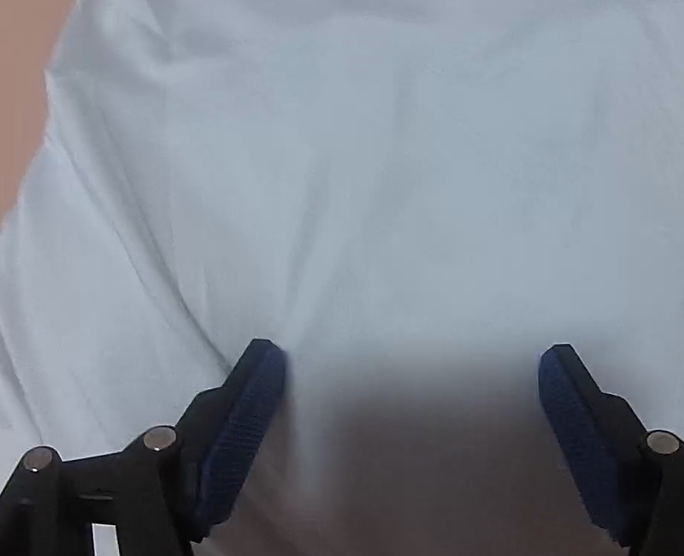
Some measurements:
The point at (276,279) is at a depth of 152mm.
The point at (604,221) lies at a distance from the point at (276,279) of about 123mm.
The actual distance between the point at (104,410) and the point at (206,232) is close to 75mm.
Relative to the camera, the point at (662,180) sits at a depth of 156mm.
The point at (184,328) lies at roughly 147mm from the camera.
